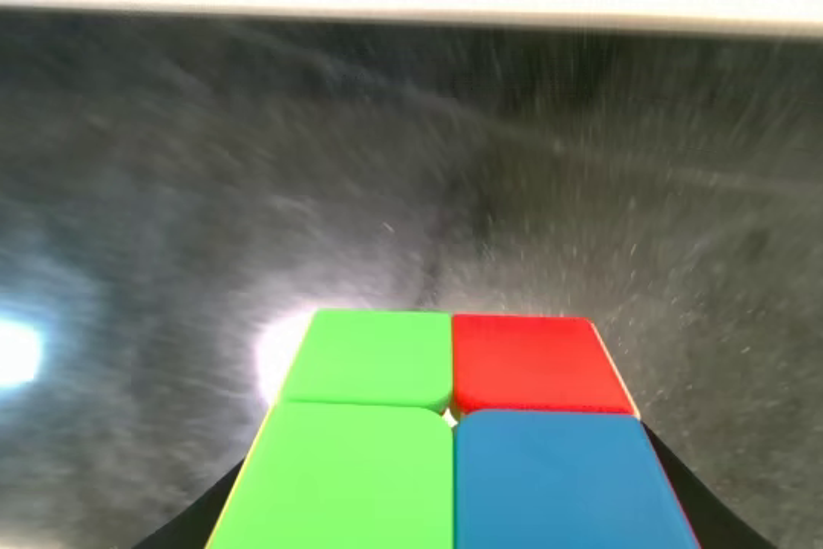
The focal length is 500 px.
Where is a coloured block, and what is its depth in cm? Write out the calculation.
Position in the image: (534, 365)
Edge pixels: (454, 363), (613, 365)
Apparent size = sqrt((613 - 454)**2 + (365 - 363)**2) = 159 px
Physical size ~ 2.5 cm
Depth = focal length * physical size / apparent size = 500 * 2.5 / 159 = 7.9 cm
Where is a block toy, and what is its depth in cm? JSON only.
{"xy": [357, 479], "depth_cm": 6.1}
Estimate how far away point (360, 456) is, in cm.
6.3
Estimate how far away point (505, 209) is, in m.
0.23
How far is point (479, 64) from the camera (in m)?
0.22
